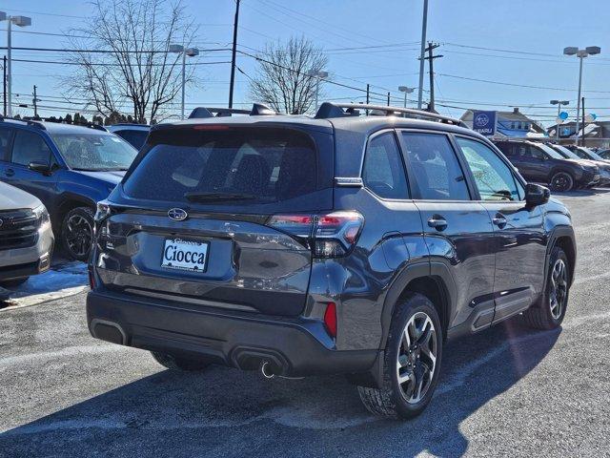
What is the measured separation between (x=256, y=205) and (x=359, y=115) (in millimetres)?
1001

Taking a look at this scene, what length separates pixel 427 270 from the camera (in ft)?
12.4

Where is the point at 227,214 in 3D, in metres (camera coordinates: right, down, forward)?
(-0.40, -0.08, 3.40)

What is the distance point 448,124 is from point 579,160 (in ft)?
69.2

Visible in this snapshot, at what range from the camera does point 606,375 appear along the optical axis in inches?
183

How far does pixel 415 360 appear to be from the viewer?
12.8 feet

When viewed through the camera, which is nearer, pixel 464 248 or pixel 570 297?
pixel 464 248

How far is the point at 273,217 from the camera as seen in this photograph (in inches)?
130

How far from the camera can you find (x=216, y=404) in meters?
4.11

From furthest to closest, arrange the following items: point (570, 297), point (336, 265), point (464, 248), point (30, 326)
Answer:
1. point (570, 297)
2. point (30, 326)
3. point (464, 248)
4. point (336, 265)

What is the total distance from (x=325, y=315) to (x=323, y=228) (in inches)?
16.9

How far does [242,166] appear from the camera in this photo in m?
3.55

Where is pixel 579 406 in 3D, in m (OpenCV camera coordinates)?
(1.71, 1.11, 4.09)

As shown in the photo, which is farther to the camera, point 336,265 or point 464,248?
point 464,248

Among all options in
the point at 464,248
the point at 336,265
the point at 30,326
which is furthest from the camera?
the point at 30,326

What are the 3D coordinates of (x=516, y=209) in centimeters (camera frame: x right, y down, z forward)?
(162, -15, 503)

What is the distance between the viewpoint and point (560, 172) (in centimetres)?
2336

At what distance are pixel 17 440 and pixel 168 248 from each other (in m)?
1.32

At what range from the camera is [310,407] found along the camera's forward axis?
160 inches

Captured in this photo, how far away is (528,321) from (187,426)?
3.39 metres

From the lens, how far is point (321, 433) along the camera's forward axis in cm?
368

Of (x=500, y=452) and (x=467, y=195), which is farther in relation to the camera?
(x=467, y=195)

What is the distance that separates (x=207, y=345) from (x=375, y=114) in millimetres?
1857
